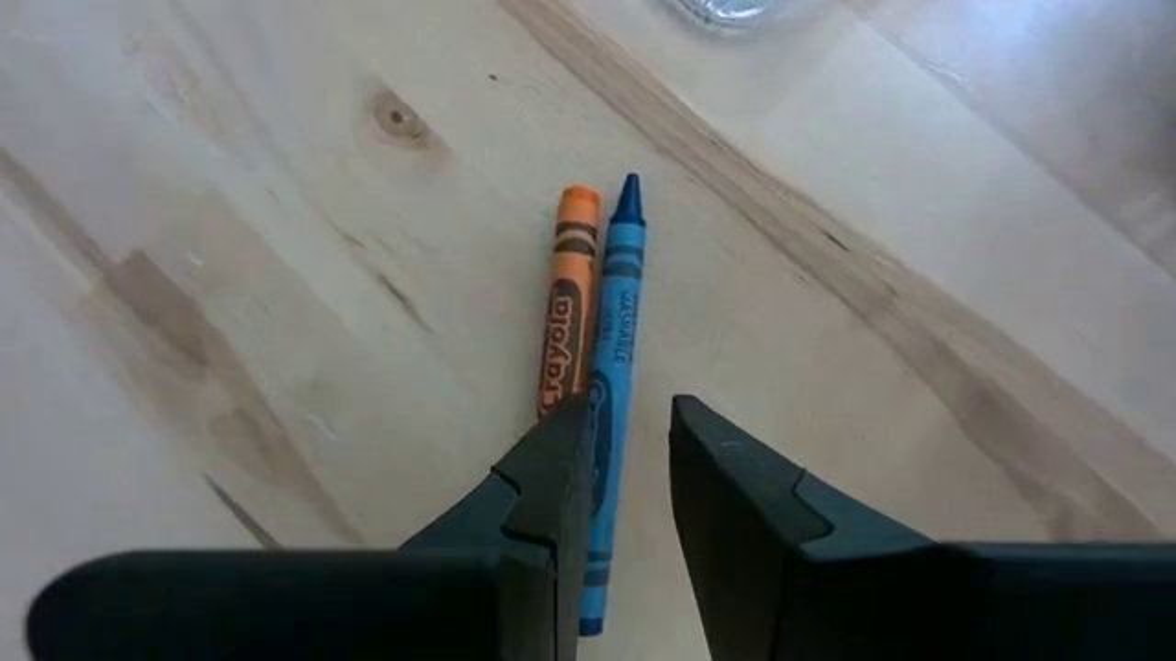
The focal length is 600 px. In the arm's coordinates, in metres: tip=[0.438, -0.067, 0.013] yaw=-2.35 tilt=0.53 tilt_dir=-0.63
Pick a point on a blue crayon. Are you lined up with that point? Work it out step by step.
Blue crayon: at (612, 386)
Going straight down, the gripper lands at: (637, 428)
Error right in the image ≈ -0.006 m
Error up in the image ≈ 0.009 m
Image right, in the arm's axes = (cos(yaw), sin(yaw)) = (cos(-2.35), sin(-2.35)) = (-0.703, -0.711)
Image up, in the arm's axes = (-sin(yaw), cos(yaw)) = (0.711, -0.703)
Move = error right × image right + error up × image up = -0.006 × (-0.703, -0.711) + 0.009 × (0.711, -0.703) = (0.011, -0.002) m
Goal = tip + move = (0.438, -0.067) + (0.011, -0.002) = (0.449, -0.069) m
Length of the move = √(0.011² + (-0.002)²) = 0.011 m
Lined up (within 0.02 m)? 0.011 < 0.02, so yes
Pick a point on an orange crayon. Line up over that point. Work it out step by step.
Orange crayon: at (568, 303)
Going straight down, the gripper lands at: (637, 428)
Error right in the image ≈ -0.015 m
Error up in the image ≈ 0.025 m
Image right, in the arm's axes = (cos(yaw), sin(yaw)) = (cos(-2.35), sin(-2.35)) = (-0.703, -0.711)
Image up, in the arm's axes = (-sin(yaw), cos(yaw)) = (0.711, -0.703)
Move = error right × image right + error up × image up = -0.015 × (-0.703, -0.711) + 0.025 × (0.711, -0.703) = (0.028, -0.007) m
Goal = tip + move = (0.438, -0.067) + (0.028, -0.007) = (0.466, -0.074) m
Length of the move = √(0.028² + (-0.007)²) = 0.029 m
Lined up to begin with (within 0.02 m)? 0.029 ≥ 0.02, so no
